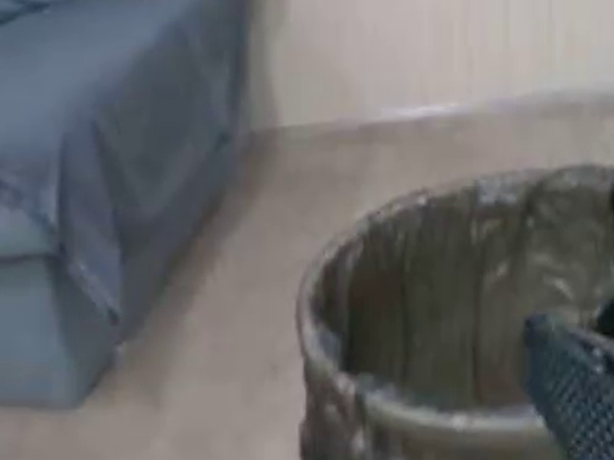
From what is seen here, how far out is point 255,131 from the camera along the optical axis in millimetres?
1690

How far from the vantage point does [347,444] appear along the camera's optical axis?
0.474 metres

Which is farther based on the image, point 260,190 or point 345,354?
point 260,190

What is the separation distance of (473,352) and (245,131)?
42.85 inches

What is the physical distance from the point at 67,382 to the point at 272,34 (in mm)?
802

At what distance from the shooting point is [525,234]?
0.621 meters

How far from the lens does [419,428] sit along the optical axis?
1.412 ft

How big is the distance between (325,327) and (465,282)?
170 millimetres

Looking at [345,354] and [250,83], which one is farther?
[250,83]

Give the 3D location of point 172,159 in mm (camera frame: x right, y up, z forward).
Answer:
(-198, 77, 1154)

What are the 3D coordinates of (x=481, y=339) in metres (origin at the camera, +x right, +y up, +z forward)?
(0.127, -0.064, 0.633)

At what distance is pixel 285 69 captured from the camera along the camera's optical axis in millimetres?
1635

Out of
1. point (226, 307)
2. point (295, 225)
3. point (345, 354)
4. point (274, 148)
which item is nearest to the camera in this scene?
point (345, 354)

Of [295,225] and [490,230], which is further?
[295,225]

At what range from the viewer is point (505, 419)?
420 millimetres

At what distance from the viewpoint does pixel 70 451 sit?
35.92 inches

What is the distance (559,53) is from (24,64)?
94.3 cm

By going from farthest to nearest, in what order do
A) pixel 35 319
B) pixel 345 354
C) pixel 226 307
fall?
pixel 226 307 > pixel 35 319 > pixel 345 354

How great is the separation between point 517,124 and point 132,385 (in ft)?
2.619

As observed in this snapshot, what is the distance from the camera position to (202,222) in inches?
54.20

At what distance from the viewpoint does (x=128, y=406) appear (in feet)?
3.192

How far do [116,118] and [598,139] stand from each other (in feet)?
2.555

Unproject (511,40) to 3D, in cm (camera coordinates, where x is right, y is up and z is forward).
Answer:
(35.2, 24.9, 154.4)
